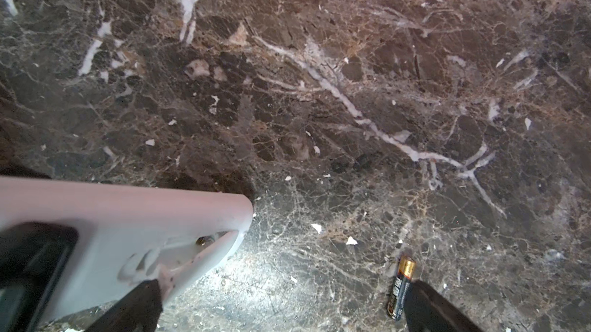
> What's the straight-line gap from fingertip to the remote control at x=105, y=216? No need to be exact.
about 7 centimeters
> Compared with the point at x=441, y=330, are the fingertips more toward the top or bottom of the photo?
top
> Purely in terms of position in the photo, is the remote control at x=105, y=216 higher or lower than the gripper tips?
higher
